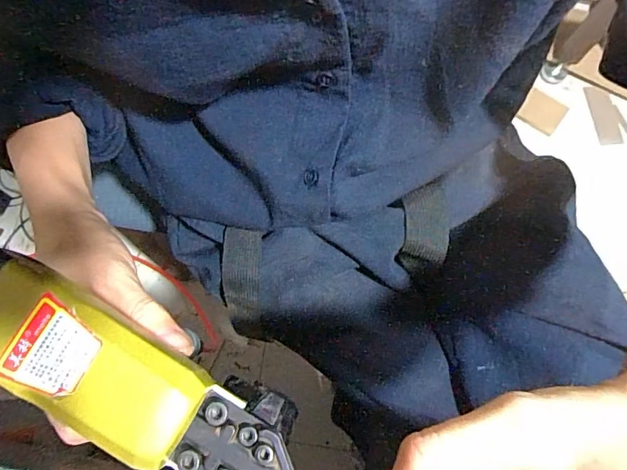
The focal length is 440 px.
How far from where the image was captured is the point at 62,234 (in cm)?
22.6

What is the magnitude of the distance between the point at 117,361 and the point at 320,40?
17.4 cm

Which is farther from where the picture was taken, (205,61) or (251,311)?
(251,311)

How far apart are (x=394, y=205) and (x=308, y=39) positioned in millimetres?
144

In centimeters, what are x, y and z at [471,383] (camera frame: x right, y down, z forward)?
(11.7, 11.1, 33.6)

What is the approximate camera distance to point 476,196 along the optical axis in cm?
34.7

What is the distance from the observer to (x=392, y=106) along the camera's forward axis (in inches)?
11.15

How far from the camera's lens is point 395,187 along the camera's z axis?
0.33 m

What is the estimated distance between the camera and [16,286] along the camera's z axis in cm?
15.2

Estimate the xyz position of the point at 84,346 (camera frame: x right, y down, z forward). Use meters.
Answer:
(-0.079, 0.039, 0.146)

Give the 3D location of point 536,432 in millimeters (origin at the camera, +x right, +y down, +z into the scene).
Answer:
(67, 60, 136)

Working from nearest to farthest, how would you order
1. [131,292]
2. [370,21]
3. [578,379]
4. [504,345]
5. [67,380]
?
[67,380]
[131,292]
[370,21]
[578,379]
[504,345]

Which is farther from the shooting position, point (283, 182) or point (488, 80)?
point (283, 182)

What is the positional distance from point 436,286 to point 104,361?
0.27 meters

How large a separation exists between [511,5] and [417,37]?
4.7 cm

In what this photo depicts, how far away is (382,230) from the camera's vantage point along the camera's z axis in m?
0.33

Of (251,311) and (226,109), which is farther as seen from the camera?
(251,311)

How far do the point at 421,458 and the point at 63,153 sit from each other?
0.26m

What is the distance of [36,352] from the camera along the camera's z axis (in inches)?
5.69

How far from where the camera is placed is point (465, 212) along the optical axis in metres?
0.34

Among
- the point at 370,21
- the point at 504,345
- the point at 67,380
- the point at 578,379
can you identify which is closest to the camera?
the point at 67,380

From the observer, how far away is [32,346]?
145mm

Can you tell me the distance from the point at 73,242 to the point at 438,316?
269 millimetres
